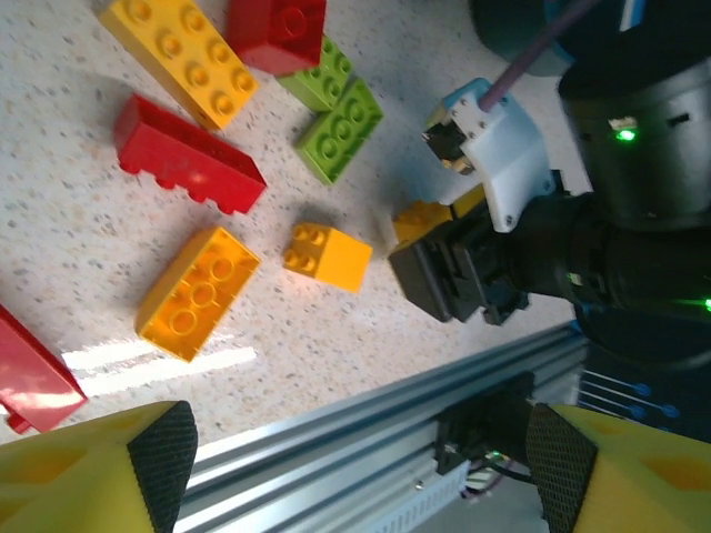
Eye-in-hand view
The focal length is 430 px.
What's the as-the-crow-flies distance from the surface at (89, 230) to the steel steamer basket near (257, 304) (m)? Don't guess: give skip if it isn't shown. skip
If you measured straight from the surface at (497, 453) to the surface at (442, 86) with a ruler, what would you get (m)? 0.418 meters
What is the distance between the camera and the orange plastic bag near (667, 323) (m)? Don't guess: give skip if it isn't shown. skip
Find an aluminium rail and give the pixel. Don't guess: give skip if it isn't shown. (389, 422)
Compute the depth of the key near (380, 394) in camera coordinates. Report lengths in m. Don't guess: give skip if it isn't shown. skip
